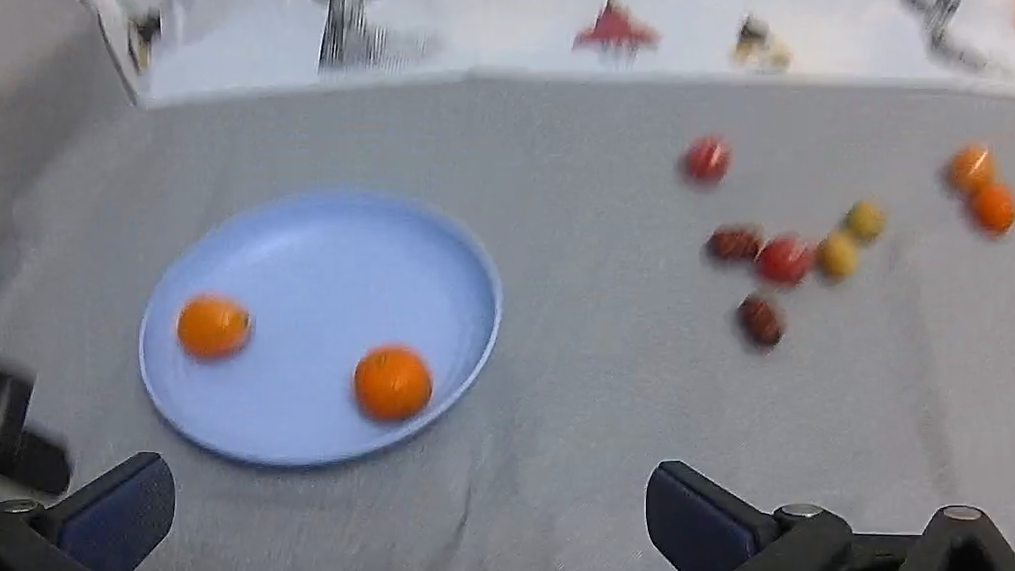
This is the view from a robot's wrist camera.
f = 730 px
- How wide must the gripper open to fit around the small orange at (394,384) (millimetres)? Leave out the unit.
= 38
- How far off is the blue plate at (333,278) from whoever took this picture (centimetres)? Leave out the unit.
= 43.4
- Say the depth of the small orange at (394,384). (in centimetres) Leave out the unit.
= 34.9
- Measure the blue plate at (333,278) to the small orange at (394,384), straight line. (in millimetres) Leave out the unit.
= 107
